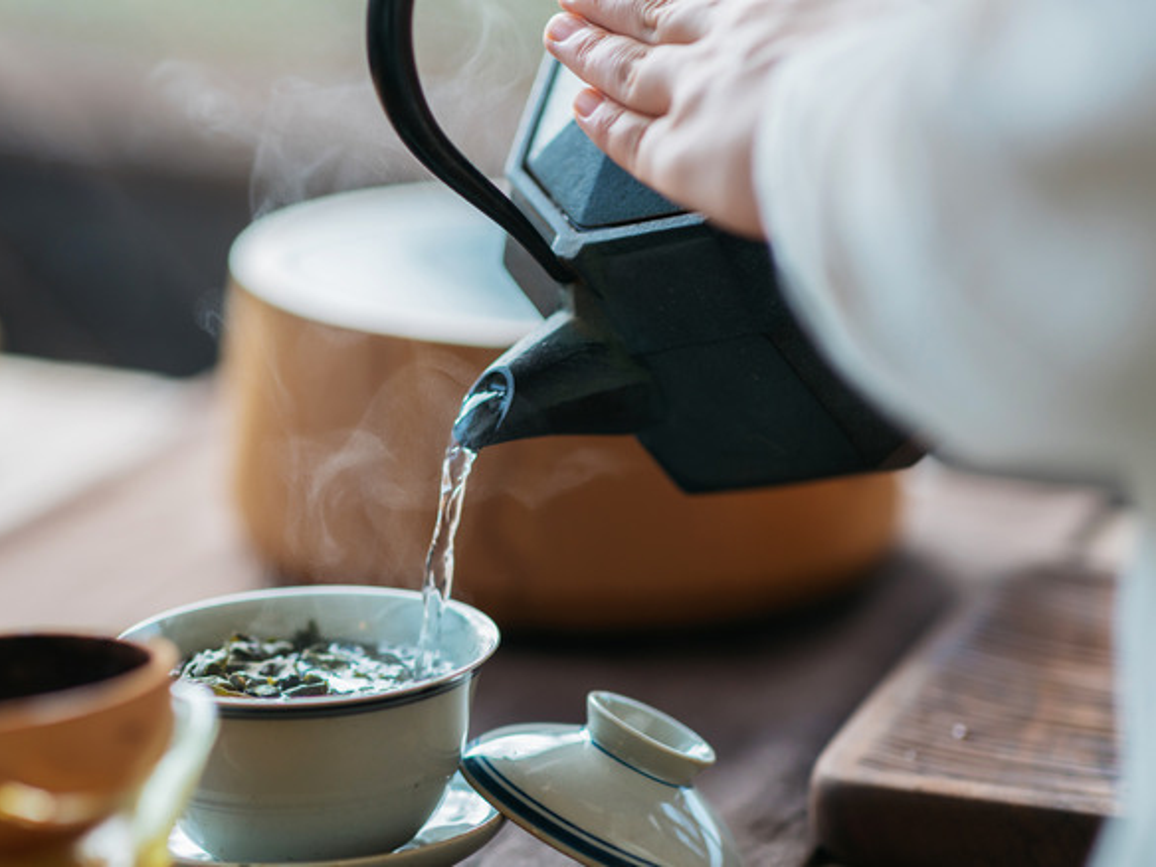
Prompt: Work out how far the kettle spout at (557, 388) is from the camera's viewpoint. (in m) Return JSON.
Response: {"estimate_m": 0.644}

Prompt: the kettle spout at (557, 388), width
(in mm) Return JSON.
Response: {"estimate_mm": 30}

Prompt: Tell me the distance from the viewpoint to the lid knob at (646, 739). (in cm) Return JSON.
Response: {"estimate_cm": 63.6}

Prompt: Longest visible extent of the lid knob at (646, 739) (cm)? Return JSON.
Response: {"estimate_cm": 3.6}

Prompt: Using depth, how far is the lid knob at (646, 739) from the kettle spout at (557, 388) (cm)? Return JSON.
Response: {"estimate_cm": 9.5}

